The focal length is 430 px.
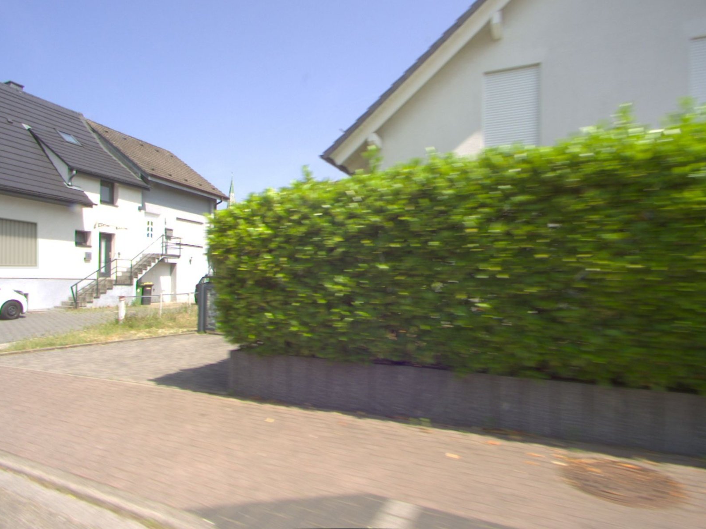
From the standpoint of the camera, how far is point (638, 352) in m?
3.54

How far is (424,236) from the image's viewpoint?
4.20 metres

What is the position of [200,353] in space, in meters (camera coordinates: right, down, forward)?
(-3.01, 1.69, 8.43)

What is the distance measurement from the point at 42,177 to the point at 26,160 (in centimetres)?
98

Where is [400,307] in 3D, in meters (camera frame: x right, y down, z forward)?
(0.48, 0.42, 4.37)

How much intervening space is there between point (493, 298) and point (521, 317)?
11.3 inches

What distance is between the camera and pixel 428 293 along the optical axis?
166 inches

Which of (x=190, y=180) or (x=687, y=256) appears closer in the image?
(x=687, y=256)

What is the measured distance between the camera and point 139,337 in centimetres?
1035

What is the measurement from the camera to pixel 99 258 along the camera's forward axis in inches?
755

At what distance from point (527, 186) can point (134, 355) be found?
7304mm

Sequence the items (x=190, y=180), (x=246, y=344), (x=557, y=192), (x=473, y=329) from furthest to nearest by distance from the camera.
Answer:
(x=190, y=180)
(x=246, y=344)
(x=473, y=329)
(x=557, y=192)

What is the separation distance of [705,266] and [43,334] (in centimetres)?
1219

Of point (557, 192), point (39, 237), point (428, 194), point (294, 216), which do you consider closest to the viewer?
point (557, 192)

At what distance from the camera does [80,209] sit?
18.4m

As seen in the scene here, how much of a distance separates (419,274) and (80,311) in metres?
15.4

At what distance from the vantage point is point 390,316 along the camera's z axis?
4484mm

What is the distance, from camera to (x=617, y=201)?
354 centimetres

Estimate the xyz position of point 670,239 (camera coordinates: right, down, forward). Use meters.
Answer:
(2.45, -0.19, 3.41)

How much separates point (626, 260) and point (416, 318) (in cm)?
186

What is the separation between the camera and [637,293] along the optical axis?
350cm

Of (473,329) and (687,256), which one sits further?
(473,329)

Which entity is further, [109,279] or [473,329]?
[109,279]
